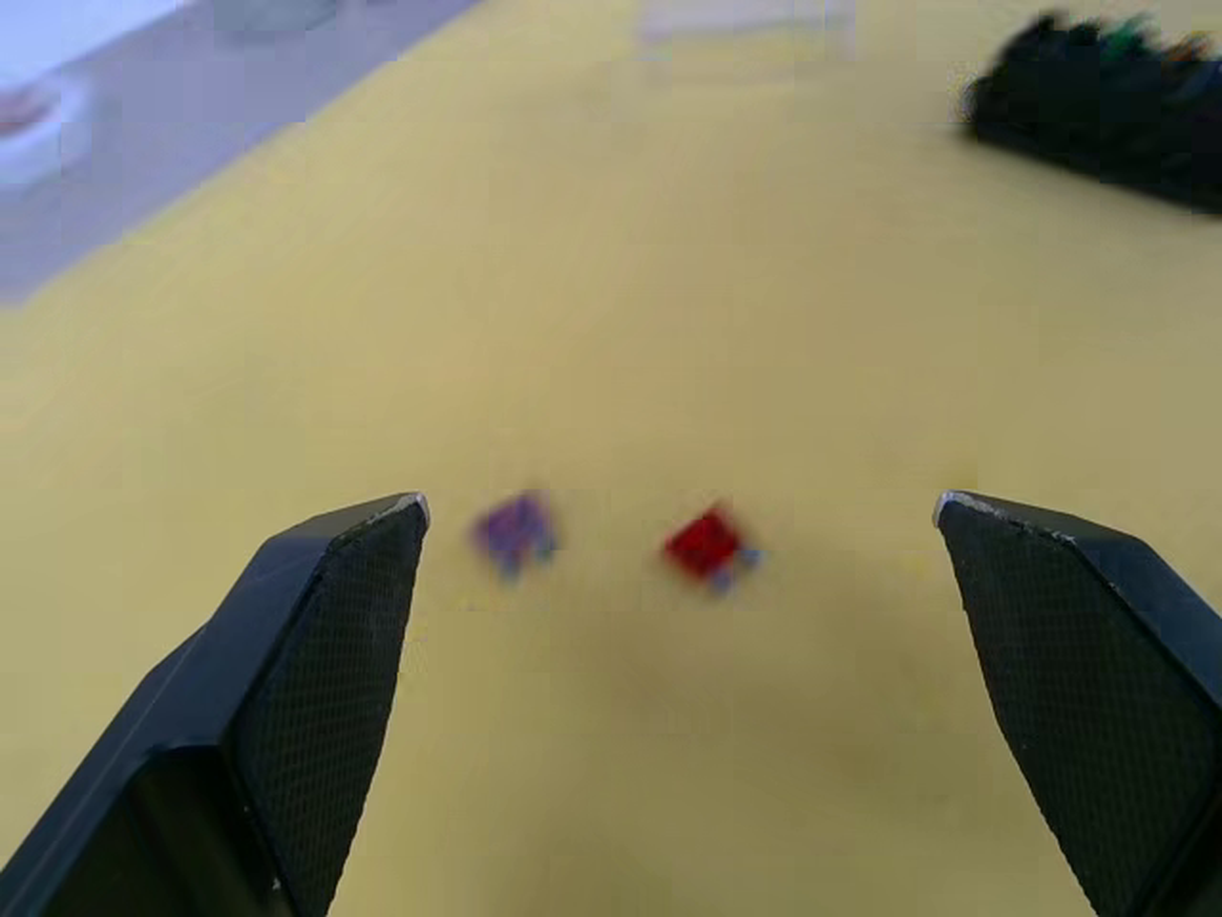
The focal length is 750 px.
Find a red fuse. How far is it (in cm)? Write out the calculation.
Location: (711, 549)
Edge pixels: (687, 573), (736, 530)
Size in the image = sqrt((736 - 687)^2 + (573 - 530)^2) = 65 px
True size: about 1.6 cm
Distance from the camera = focal length * true size / size in the image = 750 * 1.6 / 65 = 18.5 cm
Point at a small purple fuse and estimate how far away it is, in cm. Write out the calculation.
Location: (516, 533)
Edge pixels: (487, 552), (549, 518)
Size in the image = sqrt((549 - 487)^2 + (552 - 518)^2) = 71 px
True size: about 1.8 cm
Distance from the camera = focal length * true size / size in the image = 750 * 1.8 / 71 = 19.0 cm
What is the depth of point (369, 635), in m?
0.081
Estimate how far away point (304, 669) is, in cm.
6.5
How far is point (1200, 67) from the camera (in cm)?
23.5
